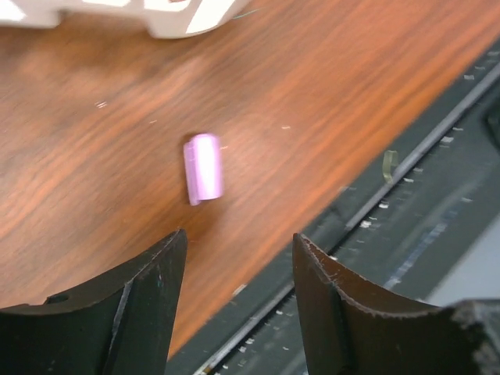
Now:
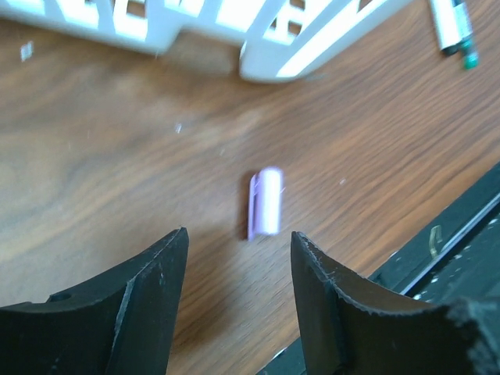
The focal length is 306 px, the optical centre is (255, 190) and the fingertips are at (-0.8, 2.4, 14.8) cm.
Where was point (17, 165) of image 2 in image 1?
out of view
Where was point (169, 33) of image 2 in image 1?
[49, 15]
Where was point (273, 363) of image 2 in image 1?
[236, 301]
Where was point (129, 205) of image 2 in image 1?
[71, 190]
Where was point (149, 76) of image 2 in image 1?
[54, 50]
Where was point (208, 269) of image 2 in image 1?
[161, 234]
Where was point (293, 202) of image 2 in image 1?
[235, 157]
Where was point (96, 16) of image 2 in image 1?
out of view
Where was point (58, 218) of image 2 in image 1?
[5, 216]
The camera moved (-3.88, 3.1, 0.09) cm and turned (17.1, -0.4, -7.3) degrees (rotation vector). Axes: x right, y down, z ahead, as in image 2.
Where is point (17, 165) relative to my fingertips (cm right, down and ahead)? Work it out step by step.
In image 1: out of view, so can't triangulate
Depth: about 15.7 cm
Right of the camera: about -12.4 cm
Down from the camera: about -1.3 cm
Offset = (right, down, depth) - fingertips = (-12.4, -1.3, 15.7) - (-0.8, 2.4, 14.8) = (-11.6, -3.7, 0.9) cm
Between the fingers? no
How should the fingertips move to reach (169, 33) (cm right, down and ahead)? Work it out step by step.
In image 1: (49, 15)
Lens distortion: small
Corrected for the turn = (49, 15) rotated by (-17.1, 0.4, 7.3) degrees = (92, 101)
Shift in x = 92 - 169 = -77 px
Pixels from centre = 92 - 255 = -163 px
Depth = (focal length * move right - pixels from centre * move ahead) / shift = (306 * (-3.88) - (-163) * 0.09) / (-77) = (-1187.28 - (-14.67)) / (-77) = -1172.61 / (-77) = 15.2 cm
Right of the camera = (x - centre x) * depth / focal length = (169 - 255) * 15.2 / 306 = -4.3 cm
Down from the camera = (y - centre y) * depth / focal length = (33 - 190) * 15.2 / 306 = -7.8 cm
Offset = (right, down, depth) - fingertips = (-4.3, -7.8, 15.2) - (-0.8, 2.4, 14.8) = (-3.5, -10.2, 0.4) cm
Between the fingers? no
